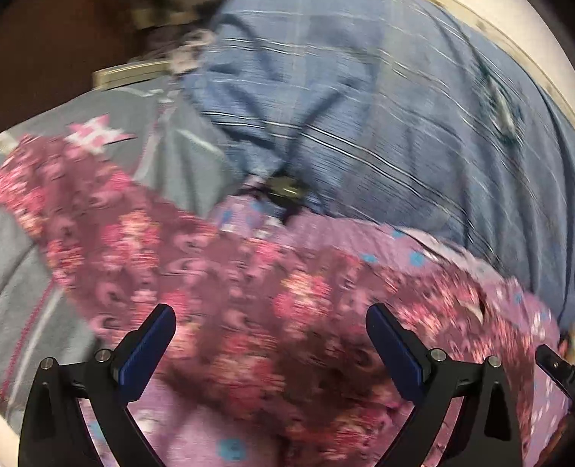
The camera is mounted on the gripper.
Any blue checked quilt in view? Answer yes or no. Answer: yes
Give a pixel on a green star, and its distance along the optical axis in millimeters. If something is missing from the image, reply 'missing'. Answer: missing
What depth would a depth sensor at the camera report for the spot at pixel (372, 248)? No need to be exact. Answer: 297 millimetres
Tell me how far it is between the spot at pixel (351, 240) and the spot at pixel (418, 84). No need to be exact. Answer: 247 millimetres
